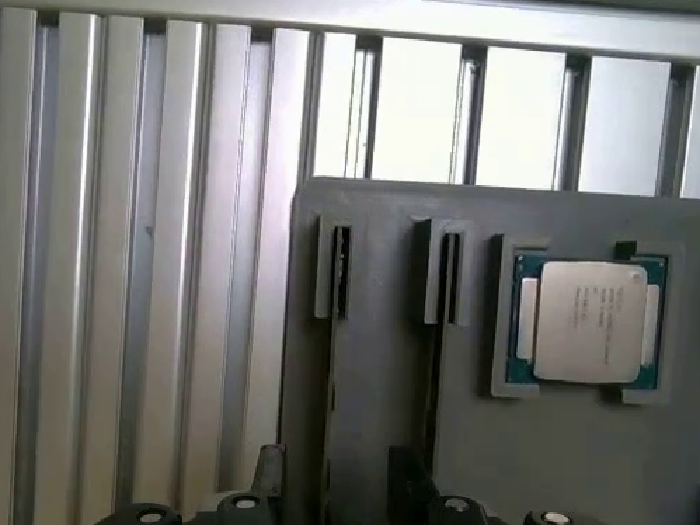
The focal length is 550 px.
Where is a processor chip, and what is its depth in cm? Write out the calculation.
Location: (592, 303)
Edges: (588, 382), (594, 263)
Size in the image = sqrt((594 - 588)**2 + (382 - 263)**2) = 119 px
Physical size ~ 4.2 cm
Depth = focal length * physical size / size in the image = 550 * 4.2 / 119 = 19.4 cm
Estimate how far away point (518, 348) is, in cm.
19.4
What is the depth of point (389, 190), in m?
0.203
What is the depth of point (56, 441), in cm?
21.5
